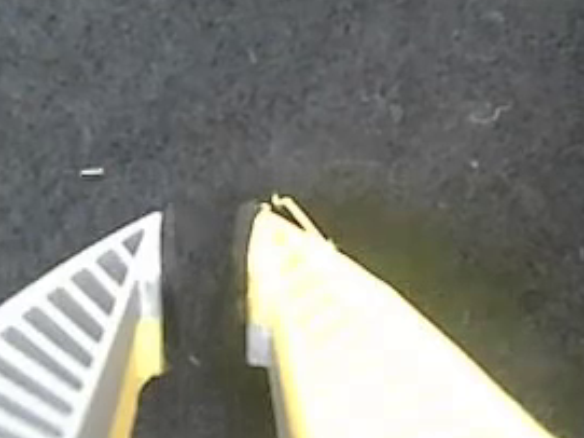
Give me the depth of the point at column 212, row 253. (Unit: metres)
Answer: Approximately 0.134 m.
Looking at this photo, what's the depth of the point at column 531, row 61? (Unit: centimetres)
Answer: Close to 13.3 cm.
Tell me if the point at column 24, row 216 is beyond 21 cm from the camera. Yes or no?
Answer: no
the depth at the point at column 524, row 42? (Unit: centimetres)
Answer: 13.3 cm from the camera.
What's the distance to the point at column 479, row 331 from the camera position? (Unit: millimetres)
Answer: Approximately 140 mm.
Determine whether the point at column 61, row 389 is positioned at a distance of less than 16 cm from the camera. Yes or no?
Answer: yes
